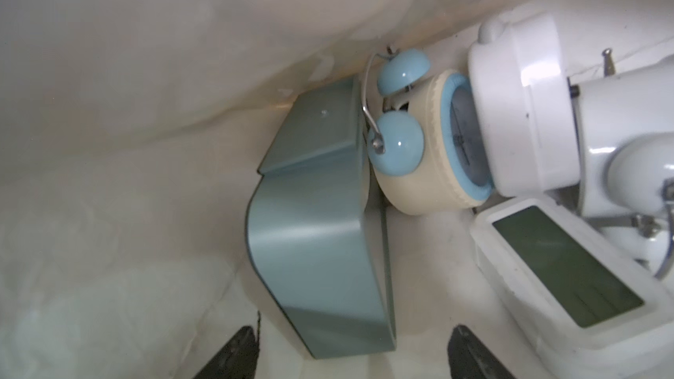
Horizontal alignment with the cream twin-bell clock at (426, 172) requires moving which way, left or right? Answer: right
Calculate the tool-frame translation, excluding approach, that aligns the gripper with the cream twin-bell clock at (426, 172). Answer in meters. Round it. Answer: right: 0.04 m, then up: 0.03 m
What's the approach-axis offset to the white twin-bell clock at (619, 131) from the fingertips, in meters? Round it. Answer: approx. 0.06 m
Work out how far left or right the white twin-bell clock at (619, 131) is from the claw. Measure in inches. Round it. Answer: right: 5 in
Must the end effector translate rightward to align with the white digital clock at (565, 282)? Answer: yes
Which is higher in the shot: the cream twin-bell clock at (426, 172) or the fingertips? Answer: the cream twin-bell clock at (426, 172)
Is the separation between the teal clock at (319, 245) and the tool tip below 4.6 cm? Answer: yes
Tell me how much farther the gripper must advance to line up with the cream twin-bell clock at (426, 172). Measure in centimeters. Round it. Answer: approx. 8 cm
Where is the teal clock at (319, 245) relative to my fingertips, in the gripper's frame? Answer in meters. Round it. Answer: left: 0.01 m, then up: 0.03 m, then forward: 0.01 m
